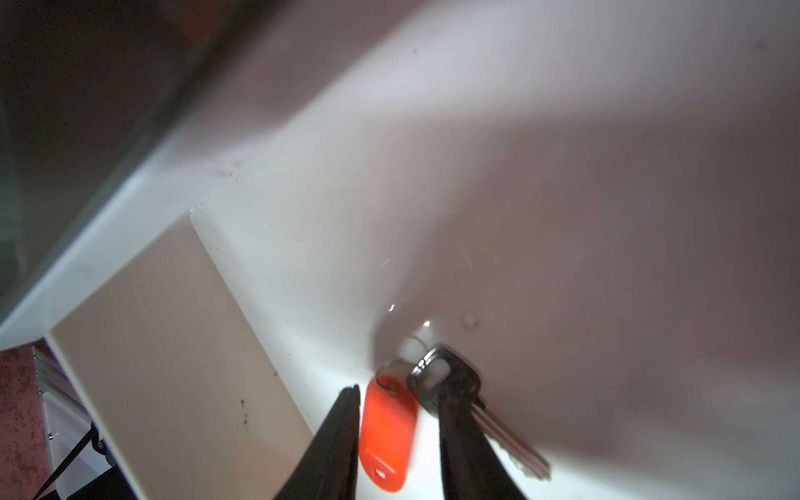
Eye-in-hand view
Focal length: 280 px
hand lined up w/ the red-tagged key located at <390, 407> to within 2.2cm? Yes.
